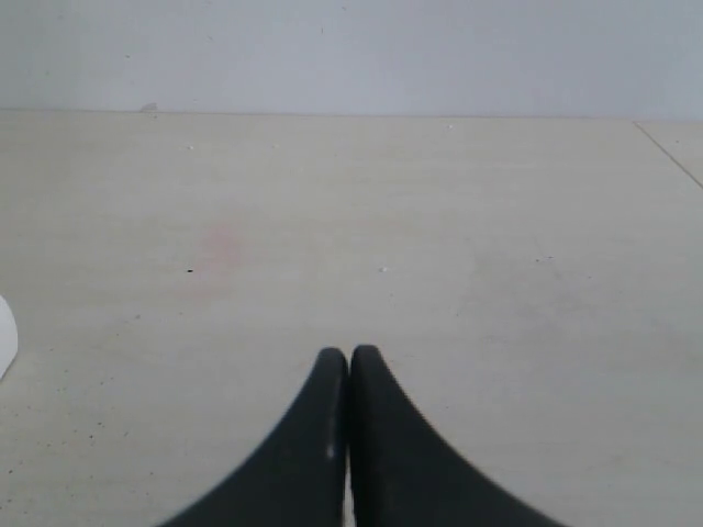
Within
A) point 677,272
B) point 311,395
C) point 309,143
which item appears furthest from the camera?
point 309,143

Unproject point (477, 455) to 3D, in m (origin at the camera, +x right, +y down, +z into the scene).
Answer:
(0.067, 0.112, 0.286)

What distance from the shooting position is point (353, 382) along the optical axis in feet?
0.324

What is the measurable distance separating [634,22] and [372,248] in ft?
1.346

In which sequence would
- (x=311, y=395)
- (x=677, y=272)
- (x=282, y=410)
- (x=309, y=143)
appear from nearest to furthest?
(x=311, y=395)
(x=282, y=410)
(x=677, y=272)
(x=309, y=143)

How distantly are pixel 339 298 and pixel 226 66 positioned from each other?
1.219 ft

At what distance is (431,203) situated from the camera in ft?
1.634

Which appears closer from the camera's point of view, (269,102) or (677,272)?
(677,272)

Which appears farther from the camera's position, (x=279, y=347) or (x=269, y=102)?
(x=269, y=102)

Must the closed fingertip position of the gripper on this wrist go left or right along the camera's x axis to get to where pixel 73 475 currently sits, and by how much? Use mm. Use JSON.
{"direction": "left", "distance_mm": 136}

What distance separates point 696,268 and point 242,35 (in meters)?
0.500

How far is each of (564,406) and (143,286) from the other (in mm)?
289

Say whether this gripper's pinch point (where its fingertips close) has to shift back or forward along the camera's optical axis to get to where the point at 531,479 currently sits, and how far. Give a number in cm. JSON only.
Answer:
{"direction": "forward", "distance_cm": 15.6}

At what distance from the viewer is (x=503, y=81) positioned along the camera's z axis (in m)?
0.639

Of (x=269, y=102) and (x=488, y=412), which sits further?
(x=269, y=102)

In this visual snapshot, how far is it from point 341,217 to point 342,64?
0.239 m

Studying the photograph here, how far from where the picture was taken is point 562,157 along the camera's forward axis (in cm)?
58.7

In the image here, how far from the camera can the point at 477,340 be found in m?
0.354

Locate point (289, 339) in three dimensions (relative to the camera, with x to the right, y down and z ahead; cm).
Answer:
(-3.9, 6.4, 35.1)

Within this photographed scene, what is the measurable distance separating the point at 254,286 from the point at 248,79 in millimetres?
336

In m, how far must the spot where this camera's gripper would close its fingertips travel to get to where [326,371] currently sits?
0.019

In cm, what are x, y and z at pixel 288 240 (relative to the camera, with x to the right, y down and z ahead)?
(-5.0, 0.0, 44.2)

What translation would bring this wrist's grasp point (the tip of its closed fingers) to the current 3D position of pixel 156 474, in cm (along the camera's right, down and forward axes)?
(-9.6, 8.4, 15.2)

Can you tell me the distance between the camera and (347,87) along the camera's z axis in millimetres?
644

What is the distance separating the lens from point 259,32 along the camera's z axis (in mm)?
607

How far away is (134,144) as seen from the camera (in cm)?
58.2

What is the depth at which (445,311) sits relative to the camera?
0.376 metres
